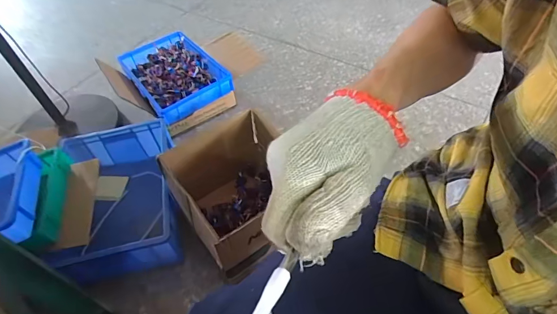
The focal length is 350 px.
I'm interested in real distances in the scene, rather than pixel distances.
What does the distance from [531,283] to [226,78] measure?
1.117 metres

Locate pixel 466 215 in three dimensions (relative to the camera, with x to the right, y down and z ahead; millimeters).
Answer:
(185, 58, 346)

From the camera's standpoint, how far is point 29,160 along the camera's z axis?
905 mm

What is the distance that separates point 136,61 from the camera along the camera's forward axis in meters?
1.393

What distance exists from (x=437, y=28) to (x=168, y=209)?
894mm

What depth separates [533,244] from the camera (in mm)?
243

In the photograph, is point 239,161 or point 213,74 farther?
point 213,74

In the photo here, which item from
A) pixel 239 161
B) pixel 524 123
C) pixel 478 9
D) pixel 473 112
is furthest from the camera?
pixel 473 112

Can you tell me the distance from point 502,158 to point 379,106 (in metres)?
0.124

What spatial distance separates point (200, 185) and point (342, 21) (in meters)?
1.158

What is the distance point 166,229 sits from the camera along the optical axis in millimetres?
1017

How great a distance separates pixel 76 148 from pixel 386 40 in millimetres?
1351

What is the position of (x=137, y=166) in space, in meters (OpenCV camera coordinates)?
(-0.513, 0.034, 1.278)

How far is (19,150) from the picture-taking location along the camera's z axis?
91.5 centimetres

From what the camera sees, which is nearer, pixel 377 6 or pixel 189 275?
pixel 189 275

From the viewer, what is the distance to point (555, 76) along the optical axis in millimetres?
211

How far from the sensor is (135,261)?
3.111ft

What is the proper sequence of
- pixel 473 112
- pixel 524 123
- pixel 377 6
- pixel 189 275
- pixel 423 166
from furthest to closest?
pixel 377 6 > pixel 473 112 > pixel 189 275 > pixel 423 166 > pixel 524 123

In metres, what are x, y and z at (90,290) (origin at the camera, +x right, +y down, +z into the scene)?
(-0.467, 0.332, 0.877)

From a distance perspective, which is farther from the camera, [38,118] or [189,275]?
[38,118]

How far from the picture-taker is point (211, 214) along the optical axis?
3.507ft

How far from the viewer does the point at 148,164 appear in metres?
1.268

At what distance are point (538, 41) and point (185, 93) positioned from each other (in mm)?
1137
